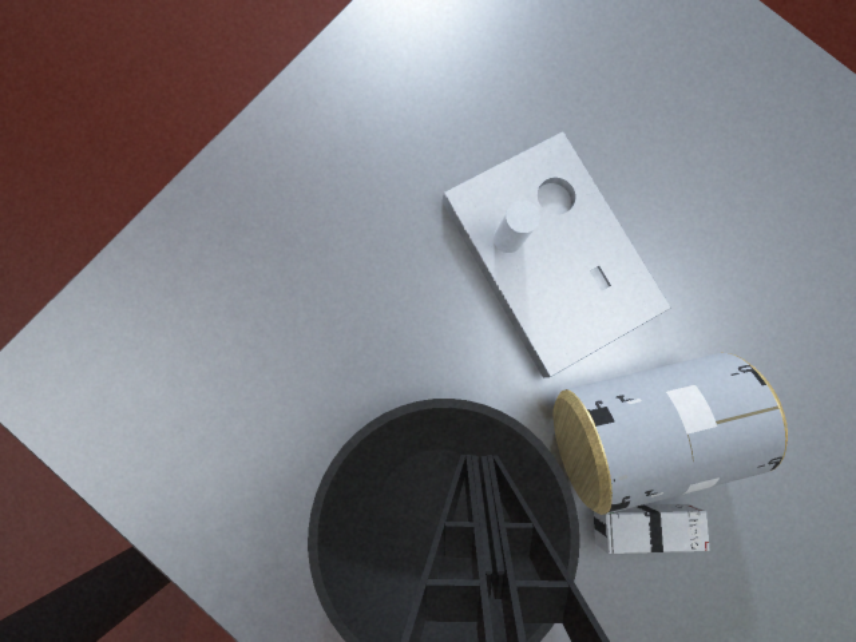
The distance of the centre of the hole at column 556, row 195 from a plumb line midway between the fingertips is 176 millimetres.
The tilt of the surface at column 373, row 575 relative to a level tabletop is 53°.
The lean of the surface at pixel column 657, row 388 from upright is 41°.
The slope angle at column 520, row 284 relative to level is 0°.
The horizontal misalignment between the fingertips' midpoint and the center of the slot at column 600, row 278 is 146 millimetres.
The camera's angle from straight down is 9°.
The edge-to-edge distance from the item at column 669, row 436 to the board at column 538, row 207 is 13 millimetres.
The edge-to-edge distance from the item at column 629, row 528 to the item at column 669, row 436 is 9 millimetres.
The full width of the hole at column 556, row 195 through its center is 27 millimetres.
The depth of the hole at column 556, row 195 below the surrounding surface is 10 millimetres.
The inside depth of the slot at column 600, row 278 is 4 millimetres.
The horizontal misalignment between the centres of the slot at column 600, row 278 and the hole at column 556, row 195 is 64 millimetres.
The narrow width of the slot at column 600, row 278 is 8 millimetres.
